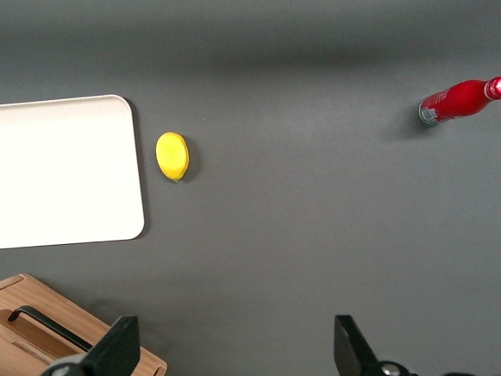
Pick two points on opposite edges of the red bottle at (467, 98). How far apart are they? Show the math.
Physical size ≈ 5.0 cm
Opposite edges: (462, 82), (472, 114)
Size in the image = √((472 - 462)² + (114 - 82)²) = 34 px
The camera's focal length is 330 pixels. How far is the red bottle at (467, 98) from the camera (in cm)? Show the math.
Distance = focal length × physical size / size in the image = 330 × 5.0 / 34 = 48.5 cm
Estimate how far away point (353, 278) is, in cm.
65.6
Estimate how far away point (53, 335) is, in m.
0.56
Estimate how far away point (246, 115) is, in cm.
62.0
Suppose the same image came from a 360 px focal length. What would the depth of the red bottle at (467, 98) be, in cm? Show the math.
Distance = focal length × physical size / size in the image = 360 × 5.0 / 34 = 52.9 cm
